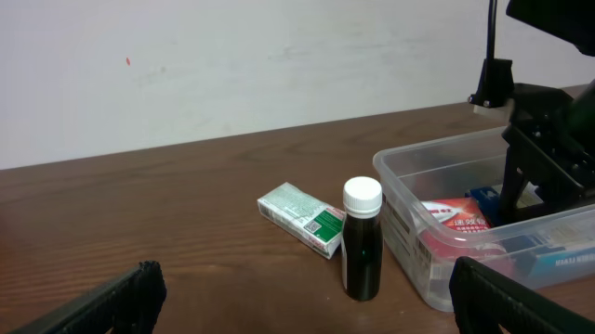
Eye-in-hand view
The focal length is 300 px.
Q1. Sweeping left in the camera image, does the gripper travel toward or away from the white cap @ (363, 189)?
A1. Away from

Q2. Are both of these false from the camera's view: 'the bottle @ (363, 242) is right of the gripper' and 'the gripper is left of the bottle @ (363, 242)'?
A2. No

